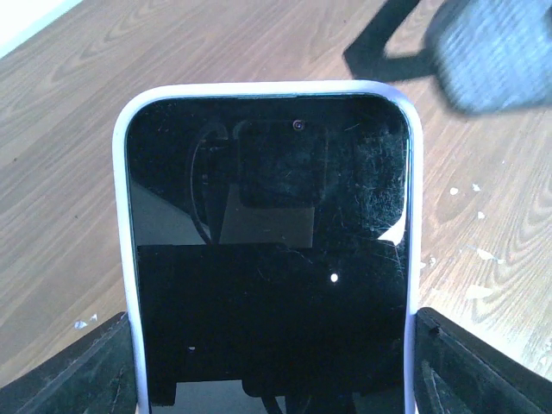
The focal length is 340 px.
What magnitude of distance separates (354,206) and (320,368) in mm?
42

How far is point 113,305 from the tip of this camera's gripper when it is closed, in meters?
0.22

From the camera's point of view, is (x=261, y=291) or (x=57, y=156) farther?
(x=57, y=156)

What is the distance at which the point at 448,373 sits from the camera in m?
0.07

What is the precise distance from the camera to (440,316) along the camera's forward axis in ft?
0.27

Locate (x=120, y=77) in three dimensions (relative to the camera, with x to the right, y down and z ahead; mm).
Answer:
(-155, -134, 336)

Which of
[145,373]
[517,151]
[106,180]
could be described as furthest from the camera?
[517,151]

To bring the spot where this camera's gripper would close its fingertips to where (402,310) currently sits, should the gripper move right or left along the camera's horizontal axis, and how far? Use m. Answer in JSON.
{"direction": "right", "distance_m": 0.032}

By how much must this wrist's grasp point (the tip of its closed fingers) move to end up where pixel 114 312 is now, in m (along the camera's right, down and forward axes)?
(-0.128, 0.047, 0.171)

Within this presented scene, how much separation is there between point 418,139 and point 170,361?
7.8 cm

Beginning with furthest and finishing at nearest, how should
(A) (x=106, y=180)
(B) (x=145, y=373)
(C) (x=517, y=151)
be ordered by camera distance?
(C) (x=517, y=151)
(A) (x=106, y=180)
(B) (x=145, y=373)

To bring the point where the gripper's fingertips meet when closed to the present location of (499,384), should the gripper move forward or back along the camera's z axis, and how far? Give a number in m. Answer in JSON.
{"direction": "back", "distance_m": 0.038}

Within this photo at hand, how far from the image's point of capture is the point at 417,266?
85 millimetres

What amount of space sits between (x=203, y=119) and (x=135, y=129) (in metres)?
0.02

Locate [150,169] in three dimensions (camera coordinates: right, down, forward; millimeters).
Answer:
(-29, -10, 78)

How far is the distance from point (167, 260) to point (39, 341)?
0.25 m

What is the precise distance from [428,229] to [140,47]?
33.7 cm

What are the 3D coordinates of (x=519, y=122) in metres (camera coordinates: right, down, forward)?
(0.247, -0.090, 0.338)

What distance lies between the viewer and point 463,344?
0.07 m

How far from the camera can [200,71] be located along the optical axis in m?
0.34

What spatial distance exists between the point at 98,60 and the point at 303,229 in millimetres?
356

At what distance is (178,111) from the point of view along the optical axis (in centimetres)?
7.7

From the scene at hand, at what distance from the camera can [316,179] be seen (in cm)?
8.1

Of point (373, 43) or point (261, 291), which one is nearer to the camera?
point (261, 291)

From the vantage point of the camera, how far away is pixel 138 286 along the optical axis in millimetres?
82

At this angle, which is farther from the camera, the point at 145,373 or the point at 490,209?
the point at 490,209

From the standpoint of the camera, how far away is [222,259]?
3.23 inches
